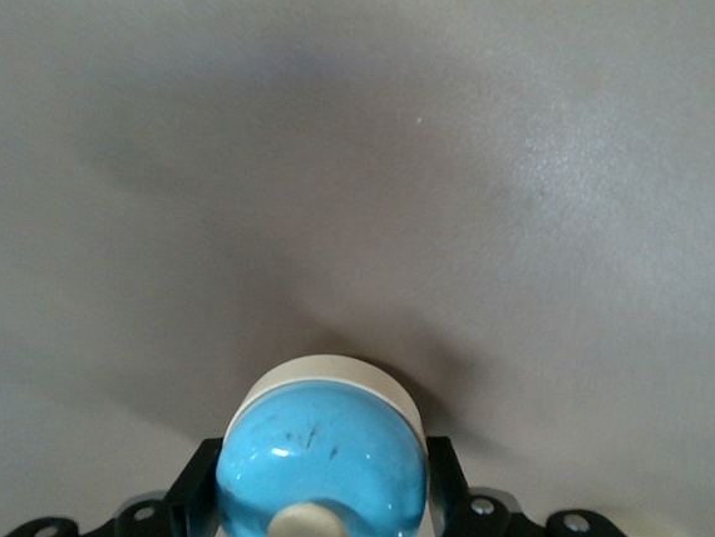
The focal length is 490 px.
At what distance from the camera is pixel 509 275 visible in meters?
0.14

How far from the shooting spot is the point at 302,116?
140 millimetres

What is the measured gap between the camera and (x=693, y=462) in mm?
155

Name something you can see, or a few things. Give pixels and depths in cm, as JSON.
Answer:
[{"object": "blue bell", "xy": [323, 479], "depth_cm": 11.3}]

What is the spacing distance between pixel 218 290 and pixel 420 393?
0.07 metres

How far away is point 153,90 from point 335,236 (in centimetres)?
6.8

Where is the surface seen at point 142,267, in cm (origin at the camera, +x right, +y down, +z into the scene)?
(-7.0, 0.0, 15.7)

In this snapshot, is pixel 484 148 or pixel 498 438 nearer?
pixel 484 148

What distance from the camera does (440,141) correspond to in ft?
0.45

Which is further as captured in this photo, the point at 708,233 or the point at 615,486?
the point at 615,486

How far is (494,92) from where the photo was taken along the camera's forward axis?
0.13 metres

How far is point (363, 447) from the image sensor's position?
0.12 metres

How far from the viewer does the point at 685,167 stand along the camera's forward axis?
13.3 cm

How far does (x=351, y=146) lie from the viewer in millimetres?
140

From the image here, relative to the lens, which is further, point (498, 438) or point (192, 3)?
point (498, 438)

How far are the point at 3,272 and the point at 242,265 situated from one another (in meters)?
0.08

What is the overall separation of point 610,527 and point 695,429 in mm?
75

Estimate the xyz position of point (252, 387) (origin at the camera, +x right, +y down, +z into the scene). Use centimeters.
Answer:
(-3.2, 3.7, 14.9)
